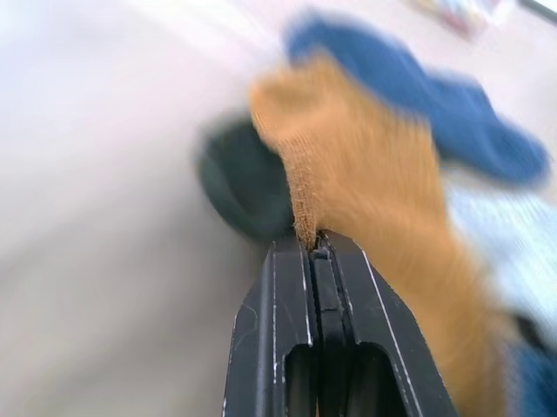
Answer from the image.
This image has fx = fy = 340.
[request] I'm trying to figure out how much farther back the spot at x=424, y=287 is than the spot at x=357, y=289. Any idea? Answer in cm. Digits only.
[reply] 3.9
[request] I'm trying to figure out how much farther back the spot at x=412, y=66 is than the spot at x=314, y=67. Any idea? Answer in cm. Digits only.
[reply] 3.8
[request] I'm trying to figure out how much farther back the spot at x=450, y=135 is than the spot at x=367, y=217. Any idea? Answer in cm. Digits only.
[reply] 6.4
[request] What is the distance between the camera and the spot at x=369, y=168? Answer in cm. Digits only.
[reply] 13.1
